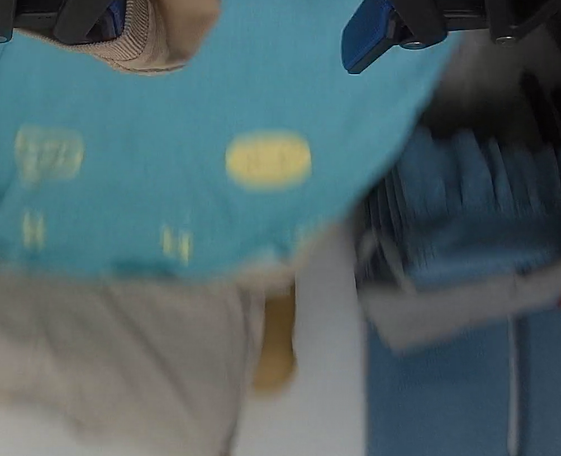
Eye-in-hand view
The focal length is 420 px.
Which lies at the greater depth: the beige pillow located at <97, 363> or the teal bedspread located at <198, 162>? The beige pillow.
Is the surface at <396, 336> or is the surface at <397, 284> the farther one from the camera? The surface at <396, 336>.
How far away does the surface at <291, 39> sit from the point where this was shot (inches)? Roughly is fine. ~7 inches.
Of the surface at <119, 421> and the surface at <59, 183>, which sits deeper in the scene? The surface at <119, 421>.
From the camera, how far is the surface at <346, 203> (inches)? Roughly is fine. ~12 inches.
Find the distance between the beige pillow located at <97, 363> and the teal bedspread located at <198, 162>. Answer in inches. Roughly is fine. ~17 inches.
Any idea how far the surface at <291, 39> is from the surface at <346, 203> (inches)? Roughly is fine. ~6 inches.
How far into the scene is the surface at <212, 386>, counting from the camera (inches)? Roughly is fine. ~23 inches.
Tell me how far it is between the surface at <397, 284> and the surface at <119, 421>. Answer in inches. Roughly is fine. ~18 inches.
